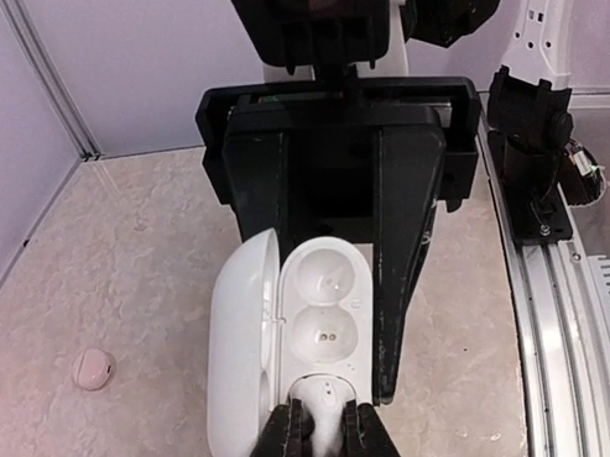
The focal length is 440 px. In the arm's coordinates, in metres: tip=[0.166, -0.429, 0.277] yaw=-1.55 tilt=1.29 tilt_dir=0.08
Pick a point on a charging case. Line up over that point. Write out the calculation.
Charging case: at (292, 324)
Spot straight below the gripper: (322, 420)
Offset right in the picture ≈ -0.005 m
Offset up in the picture ≈ 0.021 m
Picture right, in the arm's axes = (cos(yaw), sin(yaw)) = (cos(-1.55), sin(-1.55)) = (0.021, -1.000)
Picture up, in the arm's axes = (-sin(yaw), cos(yaw)) = (1.000, 0.021)
Move = offset right × picture right + offset up × picture up = -0.005 × (0.021, -1.000) + 0.021 × (1.000, 0.021) = (0.021, 0.005) m
Goal = tip + move = (0.166, -0.429) + (0.021, 0.005) = (0.187, -0.424) m
Length of the move = √(0.021² + 0.005²) = 0.022 m
Lined up before moving (within 0.02 m)? 0.022 ≥ 0.02, so no
